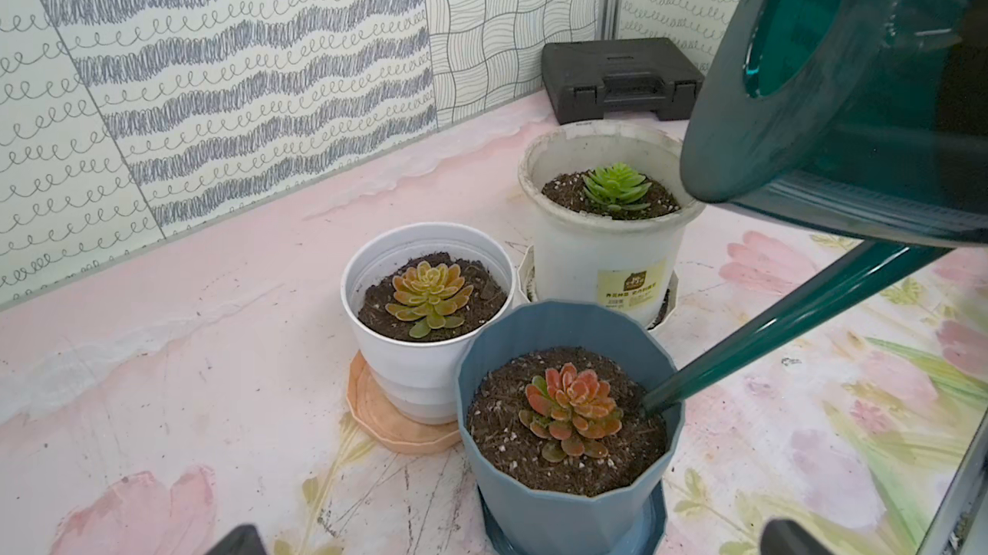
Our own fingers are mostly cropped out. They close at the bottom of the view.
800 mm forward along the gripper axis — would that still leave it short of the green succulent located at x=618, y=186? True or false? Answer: False.
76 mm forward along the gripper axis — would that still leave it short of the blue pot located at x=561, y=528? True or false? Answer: True.
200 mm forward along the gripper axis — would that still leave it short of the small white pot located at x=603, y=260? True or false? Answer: True.
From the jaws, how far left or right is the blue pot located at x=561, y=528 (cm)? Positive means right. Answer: 2.6
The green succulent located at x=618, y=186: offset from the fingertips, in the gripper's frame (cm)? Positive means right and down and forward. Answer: (9.4, 6.7, 38.0)
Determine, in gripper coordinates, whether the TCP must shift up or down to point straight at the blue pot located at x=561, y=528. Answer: down
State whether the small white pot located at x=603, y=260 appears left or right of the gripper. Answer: right
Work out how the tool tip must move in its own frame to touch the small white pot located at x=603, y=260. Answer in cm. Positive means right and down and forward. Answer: (7.3, 10.6, 31.9)
